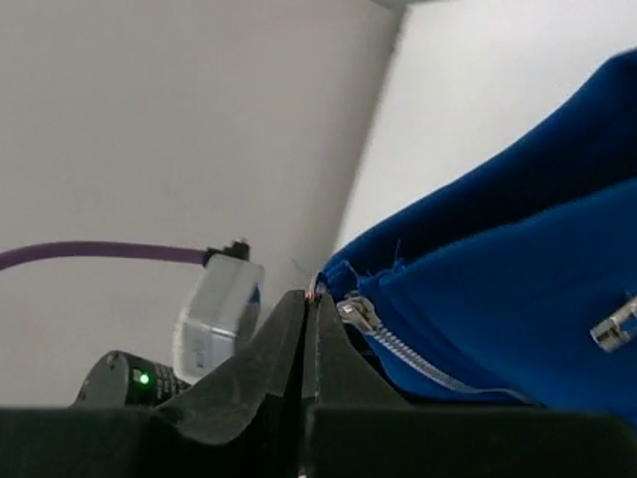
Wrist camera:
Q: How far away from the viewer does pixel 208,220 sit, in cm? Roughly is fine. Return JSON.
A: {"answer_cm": 81}
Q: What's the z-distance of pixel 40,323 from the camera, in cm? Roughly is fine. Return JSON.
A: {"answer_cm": 75}
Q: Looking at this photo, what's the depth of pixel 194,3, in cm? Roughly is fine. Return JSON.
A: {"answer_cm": 74}
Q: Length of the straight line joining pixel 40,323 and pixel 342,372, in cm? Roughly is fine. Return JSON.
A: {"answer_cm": 75}
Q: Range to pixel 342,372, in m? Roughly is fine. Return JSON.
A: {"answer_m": 0.09}
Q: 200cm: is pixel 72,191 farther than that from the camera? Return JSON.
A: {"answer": false}
